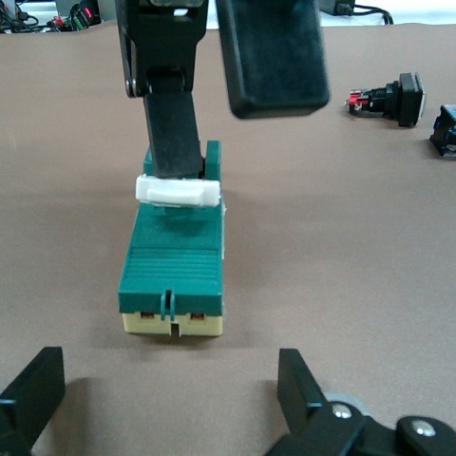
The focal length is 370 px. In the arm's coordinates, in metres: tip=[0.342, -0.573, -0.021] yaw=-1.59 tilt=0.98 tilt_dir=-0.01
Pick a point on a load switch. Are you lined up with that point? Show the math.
Load switch: pixel (172, 270)
Spot straight below the gripper: (170, 371)
Offset right in the image ≈ 0.003 m
Offset up in the image ≈ 0.023 m
Image right, in the arm's axes = (cos(yaw), sin(yaw)) = (cos(-1.59), sin(-1.59)) = (-0.019, -1.000)
Image up, in the arm's axes = (-sin(yaw), cos(yaw)) = (1.000, -0.019)
Move = offset right × image right + offset up × image up = 0.003 × (-0.019, -1.000) + 0.023 × (1.000, -0.019) = (0.023, -0.003) m
New position = tip + move = (0.342, -0.573) + (0.023, -0.003) = (0.365, -0.576) m
Length of the move = √(0.023² + (-0.003)²) = 0.023 m
Lined up (within 0.02 m)? 0.023 ≥ 0.02, so no
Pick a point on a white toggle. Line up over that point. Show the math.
White toggle: pixel (176, 191)
Spot straight below the gripper: (170, 371)
Offset right in the image ≈ 0.004 m
Offset up in the image ≈ 0.052 m
Image right, in the arm's axes = (cos(yaw), sin(yaw)) = (cos(-1.59), sin(-1.59)) = (-0.019, -1.000)
Image up, in the arm's axes = (-sin(yaw), cos(yaw)) = (1.000, -0.019)
Move = offset right × image right + offset up × image up = 0.004 × (-0.019, -1.000) + 0.052 × (1.000, -0.019) = (0.052, -0.005) m
New position = tip + move = (0.342, -0.573) + (0.052, -0.005) = (0.394, -0.578) m
Length of the move = √(0.052² + (-0.005)²) = 0.052 m
Lined up before moving (within 0.02 m)? 0.052 ≥ 0.02, so no
